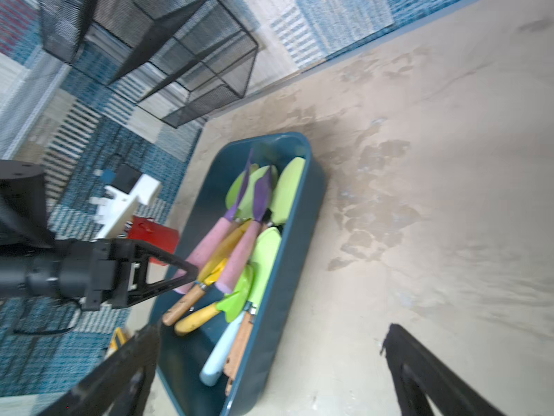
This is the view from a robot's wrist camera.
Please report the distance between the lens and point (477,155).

23.0 centimeters.

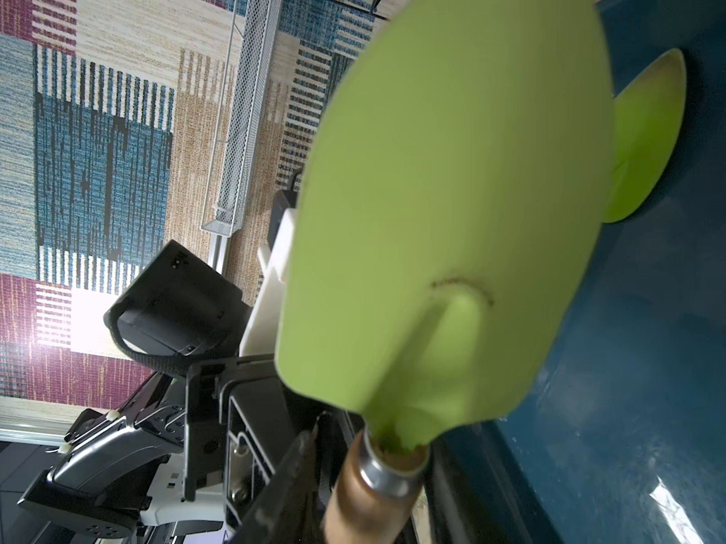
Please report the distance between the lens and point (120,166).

57.8 centimeters.

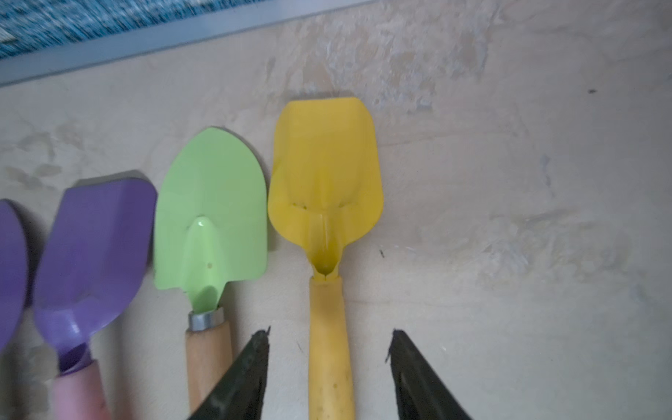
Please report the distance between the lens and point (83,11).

18.2 centimeters.

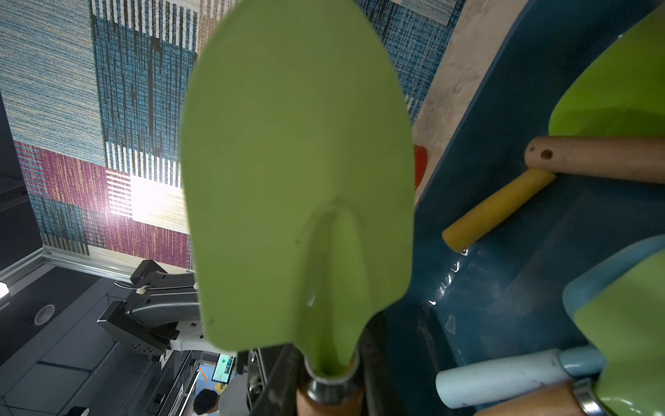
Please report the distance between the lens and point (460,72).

37.9 centimeters.

